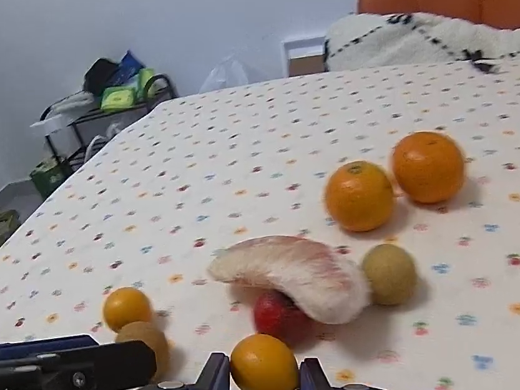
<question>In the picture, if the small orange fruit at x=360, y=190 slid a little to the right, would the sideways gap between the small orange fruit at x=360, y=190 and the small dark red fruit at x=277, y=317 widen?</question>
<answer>yes</answer>
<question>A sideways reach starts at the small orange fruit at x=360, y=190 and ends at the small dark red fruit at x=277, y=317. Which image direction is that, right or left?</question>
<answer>left</answer>
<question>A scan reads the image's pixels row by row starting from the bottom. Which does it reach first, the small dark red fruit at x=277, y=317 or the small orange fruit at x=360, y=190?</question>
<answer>the small dark red fruit</answer>
